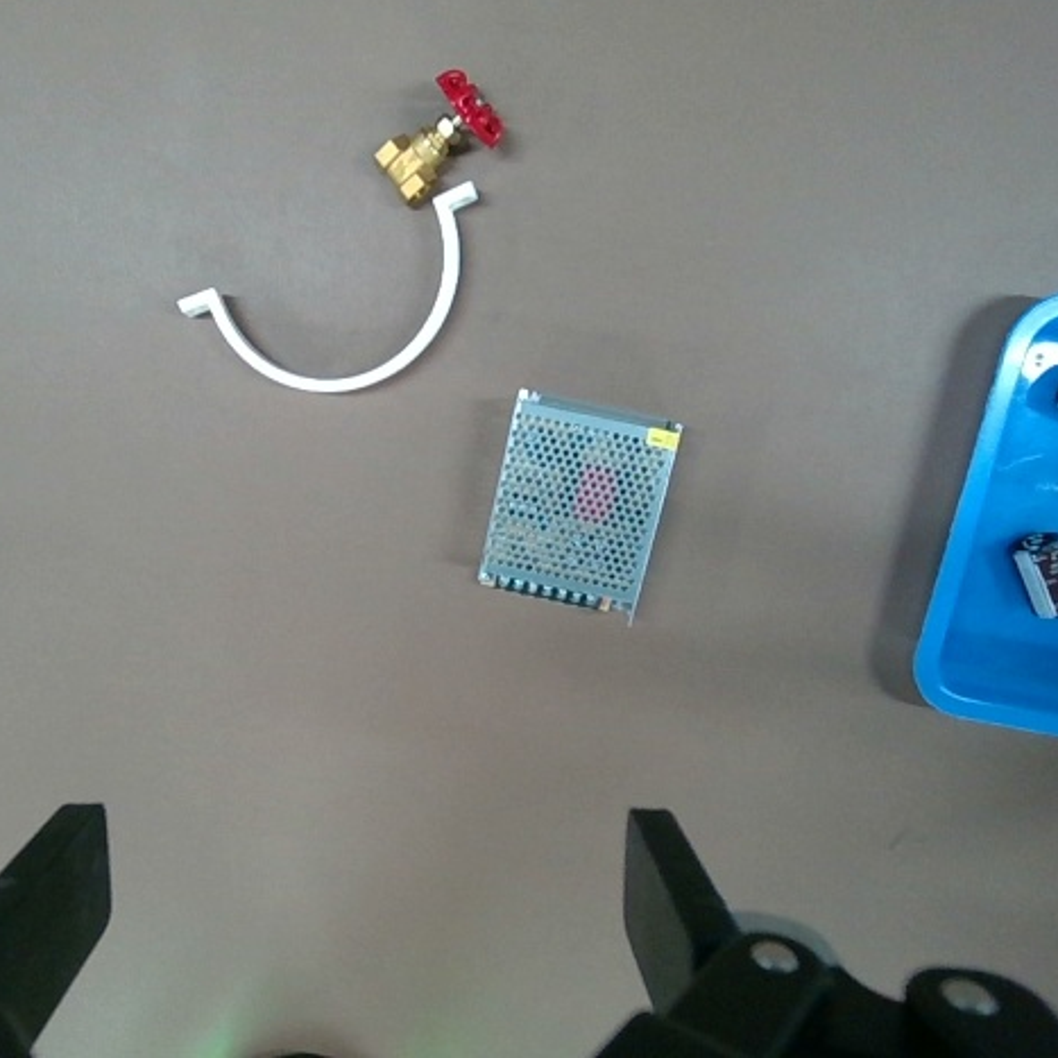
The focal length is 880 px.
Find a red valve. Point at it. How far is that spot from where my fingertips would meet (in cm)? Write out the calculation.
Where the fingertips would meet: pixel (366, 855), depth ≈ 16.4 cm
Red valve: pixel (476, 116), depth ≈ 49.8 cm
Ahead = object depth − fingertip depth = 49.8 − 16.4 = 33.4 cm
Right of the fingertips ≈ 4.2 cm
Down from the fingertips ≈ -29.4 cm
Distance = √(ahead² + right² + down²) = √(33.4² + 4.2² + (-29.4)²) = 44.7 cm
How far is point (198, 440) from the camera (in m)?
0.590
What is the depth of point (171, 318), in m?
0.576
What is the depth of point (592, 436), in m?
0.529
